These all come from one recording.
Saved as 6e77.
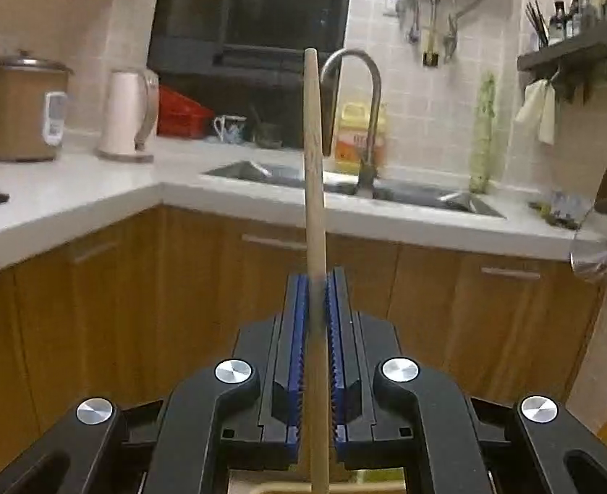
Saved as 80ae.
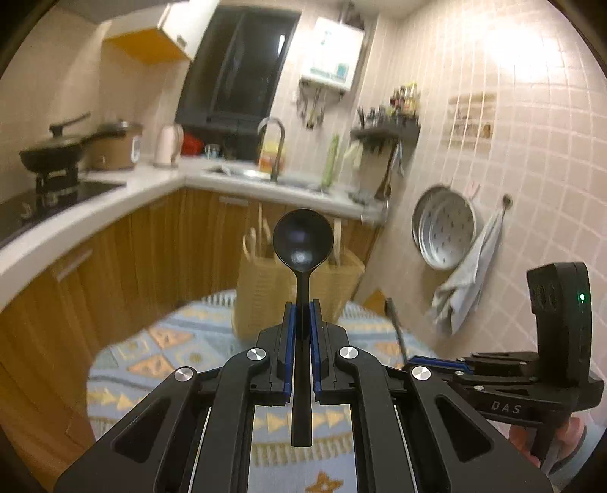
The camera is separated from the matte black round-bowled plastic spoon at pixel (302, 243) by 14.8cm.
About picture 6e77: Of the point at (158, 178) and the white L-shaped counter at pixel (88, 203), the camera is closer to the white L-shaped counter at pixel (88, 203).
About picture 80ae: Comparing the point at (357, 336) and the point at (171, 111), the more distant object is the point at (171, 111).
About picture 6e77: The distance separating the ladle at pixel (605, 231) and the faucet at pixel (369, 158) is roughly 68.0cm.
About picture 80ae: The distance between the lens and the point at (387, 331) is 46.3cm.
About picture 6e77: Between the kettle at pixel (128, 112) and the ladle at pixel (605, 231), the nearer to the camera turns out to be the ladle.
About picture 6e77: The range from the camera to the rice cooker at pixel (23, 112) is 82.0cm.
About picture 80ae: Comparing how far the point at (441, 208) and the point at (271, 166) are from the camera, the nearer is the point at (441, 208).
